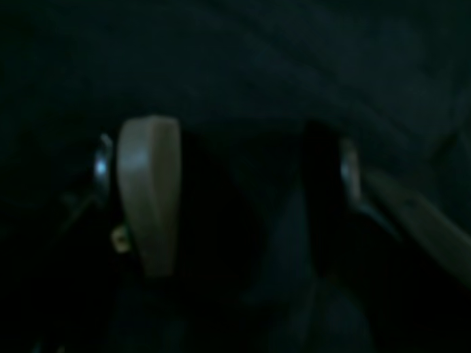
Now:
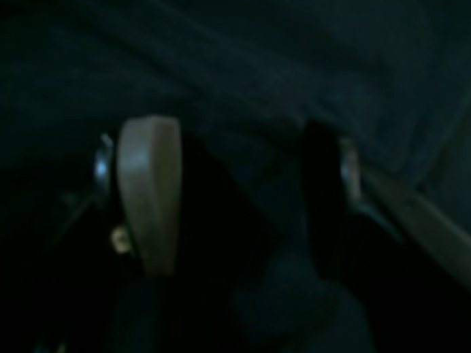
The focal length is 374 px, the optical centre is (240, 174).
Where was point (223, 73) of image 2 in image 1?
[257, 9]
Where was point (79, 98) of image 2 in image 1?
[118, 28]
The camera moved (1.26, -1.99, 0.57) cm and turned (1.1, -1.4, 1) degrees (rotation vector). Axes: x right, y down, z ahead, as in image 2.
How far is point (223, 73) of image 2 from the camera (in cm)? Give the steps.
In image 1: (257, 9)
Lens distortion: small
Without the rotation = (257, 9) rotated by (-1.1, 1.4, -1) degrees = (263, 17)
Parallax in y = 17 − 73 = -56 px
Pixels from centre = 17 − 174 = -157 px
Depth = (focal length × move down − pixels from centre × move ahead) ÷ parallax = (374 × (-1.99) − (-157) × 0.57) ÷ (-56) = (-744.26 − (-89.49)) ÷ (-56) = -654.77 ÷ (-56) = 11.7 cm
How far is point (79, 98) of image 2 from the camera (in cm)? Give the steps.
In image 1: (118, 28)
Lens distortion: small
Without the rotation = (118, 28) rotated by (-1.1, 1.4, -1) degrees = (126, 39)
Parallax in y = 39 − 98 = -59 px
Pixels from centre = 39 − 174 = -135 px
Depth = (focal length × move down − pixels from centre × move ahead) ÷ parallax = (374 × (-1.99) − (-135) × 0.57) ÷ (-59) = (-744.26 − (-76.95)) ÷ (-59) = -667.31 ÷ (-59) = 11.3 cm
